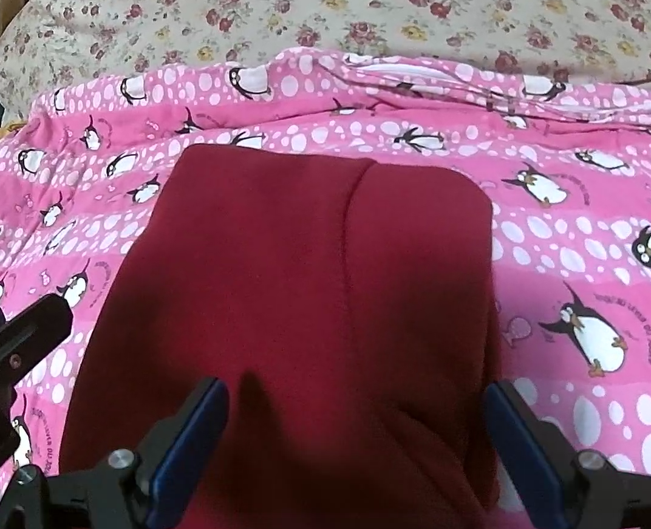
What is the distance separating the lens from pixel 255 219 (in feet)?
0.577

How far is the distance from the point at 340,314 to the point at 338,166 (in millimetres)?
88

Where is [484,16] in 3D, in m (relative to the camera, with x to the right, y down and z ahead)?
(0.166, -0.275, 0.314)

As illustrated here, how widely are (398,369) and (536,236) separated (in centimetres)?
16.7

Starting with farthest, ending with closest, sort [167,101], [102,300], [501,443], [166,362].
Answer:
[167,101] > [102,300] > [166,362] > [501,443]

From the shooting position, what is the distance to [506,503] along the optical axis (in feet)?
0.402

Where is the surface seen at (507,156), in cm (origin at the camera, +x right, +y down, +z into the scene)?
(16.1, -9.9, 29.6)

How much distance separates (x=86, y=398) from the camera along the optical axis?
0.466 feet

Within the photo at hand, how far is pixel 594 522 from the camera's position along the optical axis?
43 mm

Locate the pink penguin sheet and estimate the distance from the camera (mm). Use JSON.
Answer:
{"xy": [642, 244], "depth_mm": 192}

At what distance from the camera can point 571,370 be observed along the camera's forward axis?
154 millimetres

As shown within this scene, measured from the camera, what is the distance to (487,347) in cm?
12.4

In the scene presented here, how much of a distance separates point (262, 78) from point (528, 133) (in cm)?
28.4

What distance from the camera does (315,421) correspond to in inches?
4.37

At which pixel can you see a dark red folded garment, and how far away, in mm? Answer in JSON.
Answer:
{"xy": [308, 262], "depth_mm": 152}

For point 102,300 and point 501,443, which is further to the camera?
point 102,300

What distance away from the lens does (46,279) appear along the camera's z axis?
0.981 feet

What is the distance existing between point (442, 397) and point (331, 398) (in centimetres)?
3.6

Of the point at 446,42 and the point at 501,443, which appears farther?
the point at 446,42
